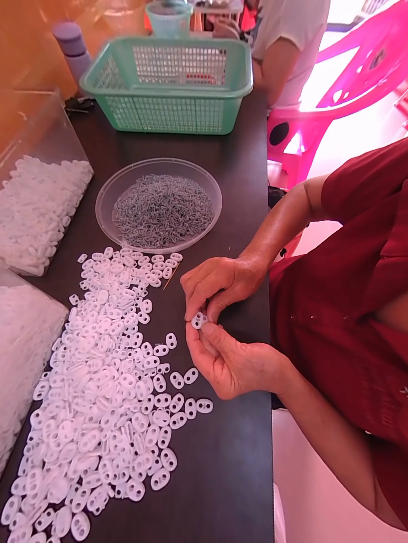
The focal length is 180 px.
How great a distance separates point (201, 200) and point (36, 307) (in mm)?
323

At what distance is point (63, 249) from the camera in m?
0.360

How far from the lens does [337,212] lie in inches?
10.58

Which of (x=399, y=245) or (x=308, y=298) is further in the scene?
(x=308, y=298)

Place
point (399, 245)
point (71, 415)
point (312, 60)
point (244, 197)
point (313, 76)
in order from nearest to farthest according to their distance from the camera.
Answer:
point (399, 245), point (71, 415), point (244, 197), point (312, 60), point (313, 76)

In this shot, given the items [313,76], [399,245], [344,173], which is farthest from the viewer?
[313,76]

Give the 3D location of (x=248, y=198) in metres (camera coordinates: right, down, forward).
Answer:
(0.100, -0.162, 0.411)

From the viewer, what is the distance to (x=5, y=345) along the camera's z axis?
0.203 m

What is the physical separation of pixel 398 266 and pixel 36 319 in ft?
1.311

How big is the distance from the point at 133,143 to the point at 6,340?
0.530m

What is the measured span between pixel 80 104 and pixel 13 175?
306 millimetres

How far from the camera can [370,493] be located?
0.688ft

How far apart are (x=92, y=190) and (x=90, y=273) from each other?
229 mm

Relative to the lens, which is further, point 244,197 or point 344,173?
point 244,197

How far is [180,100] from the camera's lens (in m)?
0.406

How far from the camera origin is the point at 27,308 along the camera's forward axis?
0.222 metres

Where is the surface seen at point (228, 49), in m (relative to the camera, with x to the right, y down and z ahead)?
(0.070, -0.642, 0.532)

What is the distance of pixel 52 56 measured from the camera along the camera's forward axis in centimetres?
51.2

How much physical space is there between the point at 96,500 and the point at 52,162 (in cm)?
59.2

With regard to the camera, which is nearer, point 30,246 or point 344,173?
point 344,173

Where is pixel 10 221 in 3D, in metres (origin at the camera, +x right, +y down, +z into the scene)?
(-0.361, -0.093, 0.343)

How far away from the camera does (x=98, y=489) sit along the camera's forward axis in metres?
0.213

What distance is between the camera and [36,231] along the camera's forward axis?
325mm
